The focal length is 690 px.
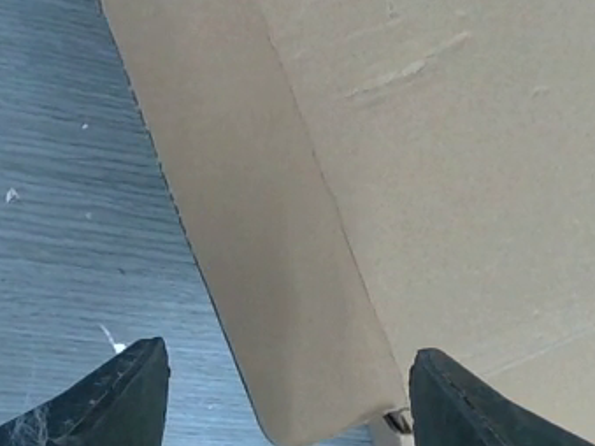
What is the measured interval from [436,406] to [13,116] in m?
0.175

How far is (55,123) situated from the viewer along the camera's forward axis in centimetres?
23.3

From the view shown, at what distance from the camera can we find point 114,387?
0.113m

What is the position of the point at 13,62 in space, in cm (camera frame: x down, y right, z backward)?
(-5.2, -9.3, -22.7)

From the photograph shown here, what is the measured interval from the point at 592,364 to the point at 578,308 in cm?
9.8

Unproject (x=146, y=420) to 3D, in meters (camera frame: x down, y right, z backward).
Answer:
(0.038, -0.029, -0.129)

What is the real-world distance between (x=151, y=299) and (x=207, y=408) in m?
0.048

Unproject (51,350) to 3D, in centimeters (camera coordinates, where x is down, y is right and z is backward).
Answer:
(4.6, -8.8, -24.3)

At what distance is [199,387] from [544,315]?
0.127m

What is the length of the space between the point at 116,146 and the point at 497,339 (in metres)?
0.140

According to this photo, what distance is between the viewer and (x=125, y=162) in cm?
23.9

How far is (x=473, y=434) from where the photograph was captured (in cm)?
9.5

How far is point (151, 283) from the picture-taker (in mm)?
247

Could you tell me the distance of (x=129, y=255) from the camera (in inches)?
9.60

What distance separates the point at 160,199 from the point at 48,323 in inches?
2.35

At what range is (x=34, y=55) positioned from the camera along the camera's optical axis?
8.99 inches

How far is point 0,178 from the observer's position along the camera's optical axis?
0.231 meters

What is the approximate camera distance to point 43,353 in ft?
0.795
